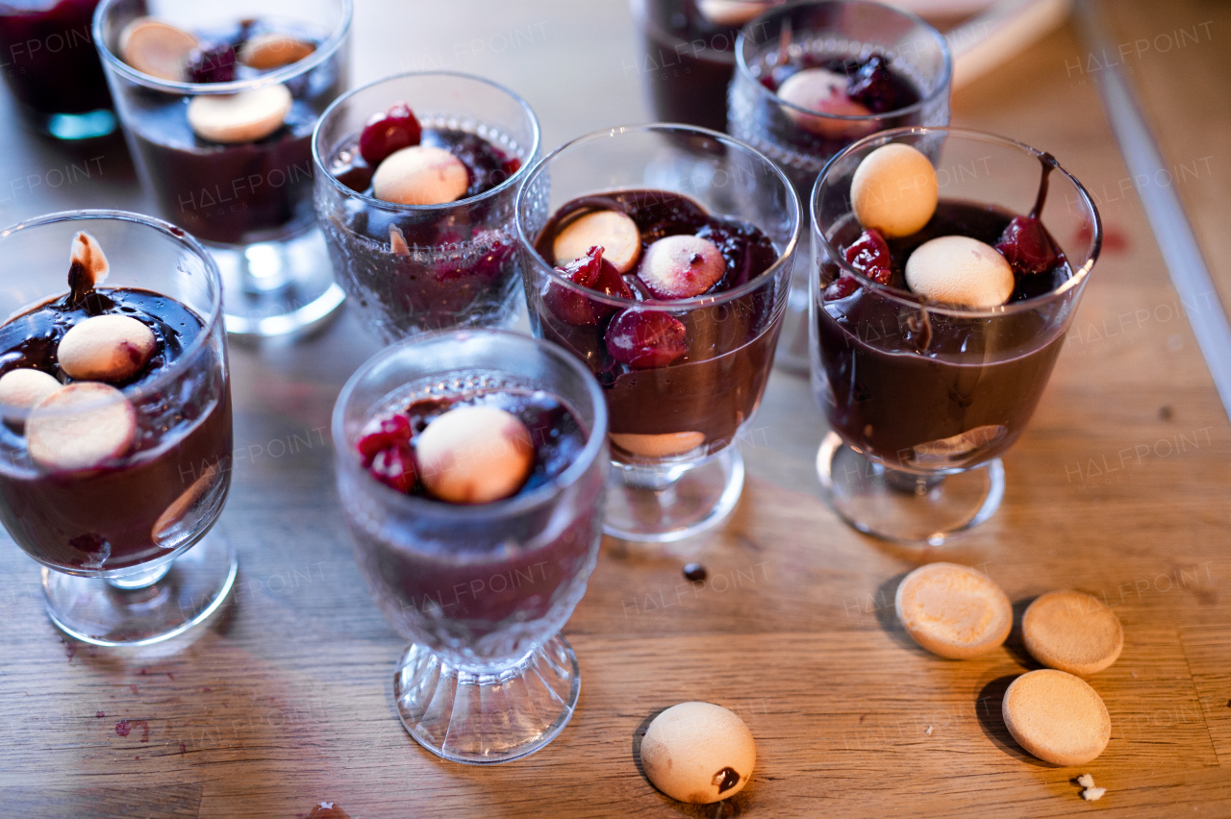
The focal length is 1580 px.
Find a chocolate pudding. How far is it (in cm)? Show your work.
Pixel: (690, 338)
Edge pixels: (623, 190), (707, 452)
Apparent size = √((707 - 623)² + (452 - 190)²) = 275 px
Actual size ≈ 8.1 cm
Distance from the camera = focal length × actual size / apparent size = 1580 × 8.1 / 275 = 46.5 cm
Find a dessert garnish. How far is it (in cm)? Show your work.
Pixel: (698, 753)
Edge pixels: (641, 747), (756, 758)
Apparent size = √((756 - 641)² + (758 - 747)²) = 116 px
Actual size ≈ 3.3 cm
Distance from the camera = focal length × actual size / apparent size = 1580 × 3.3 / 116 = 44.9 cm
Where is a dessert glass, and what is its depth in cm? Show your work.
Pixel: (477, 555)
Edge pixels: (462, 334), (491, 761)
Apparent size = √((491 - 462)² + (761 - 334)²) = 428 px
Actual size ≈ 11.6 cm
Distance from the camera = focal length × actual size / apparent size = 1580 × 11.6 / 428 = 42.8 cm
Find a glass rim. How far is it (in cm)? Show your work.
Pixel: (940, 305)
Edge pixels: (809, 197), (1097, 254)
Apparent size = √((1097 - 809)² + (254 - 197)²) = 294 px
Actual size ≈ 8.5 cm
Distance from the camera = focal length × actual size / apparent size = 1580 × 8.5 / 294 = 45.7 cm
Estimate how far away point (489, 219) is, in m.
0.498
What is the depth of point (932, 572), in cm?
50.0
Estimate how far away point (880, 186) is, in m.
0.491
